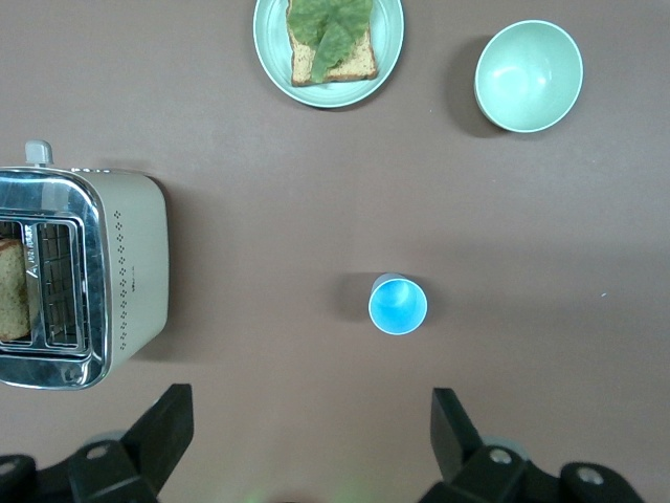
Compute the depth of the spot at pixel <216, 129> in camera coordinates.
58.1 cm, roughly.
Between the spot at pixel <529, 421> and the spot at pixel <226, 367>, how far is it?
Somewhere around 49.6 cm.
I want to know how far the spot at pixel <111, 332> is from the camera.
It's about 45.9 cm away.
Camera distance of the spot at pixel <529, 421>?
Somewhere near 65.3 cm.
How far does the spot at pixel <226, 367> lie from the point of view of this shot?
Looks like 64.5 cm.
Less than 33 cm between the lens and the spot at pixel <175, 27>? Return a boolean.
False
